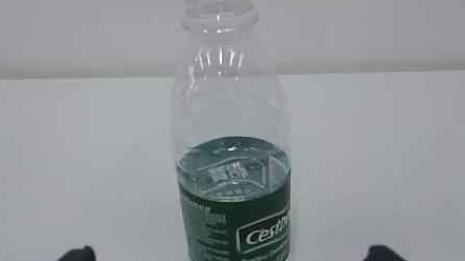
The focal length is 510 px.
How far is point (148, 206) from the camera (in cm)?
37.2
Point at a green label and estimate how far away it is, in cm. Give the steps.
Location: (238, 239)
Endpoints: (187, 236), (289, 227)
Apparent span = √((289 - 187)² + (236 - 227)²) = 102 px
Actual span ≈ 5.4 cm
Depth = focal length × actual span / apparent span = 510 × 5.4 / 102 = 27.0 cm
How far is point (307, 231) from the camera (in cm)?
33.6
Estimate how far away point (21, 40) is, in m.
0.535
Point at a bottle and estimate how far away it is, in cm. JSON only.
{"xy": [230, 128], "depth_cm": 23.5}
